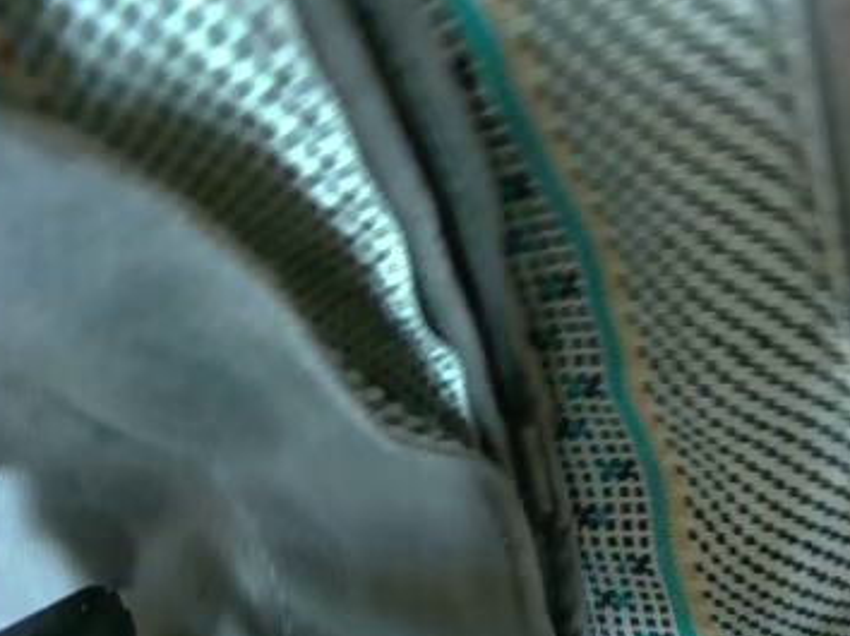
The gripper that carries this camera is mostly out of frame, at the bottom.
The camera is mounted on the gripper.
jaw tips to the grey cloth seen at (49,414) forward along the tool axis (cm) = 2.0
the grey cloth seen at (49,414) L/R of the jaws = left
